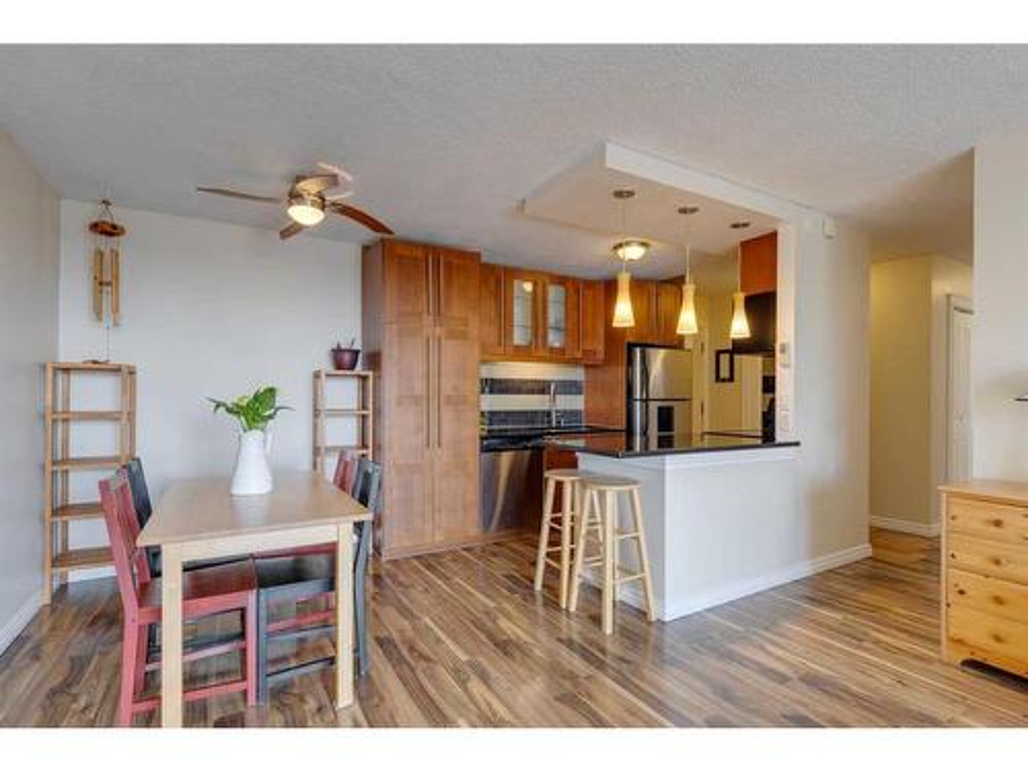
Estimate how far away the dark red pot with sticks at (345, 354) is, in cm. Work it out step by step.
Opposite edges: (351, 339), (351, 371)
Physical span: about 23.7 cm
Apparent span = 371 - 339 = 32 px
Focal length: about 530 px
Depth = focal length * physical span / apparent span = 530 * 23.7 / 32 = 392.5 cm
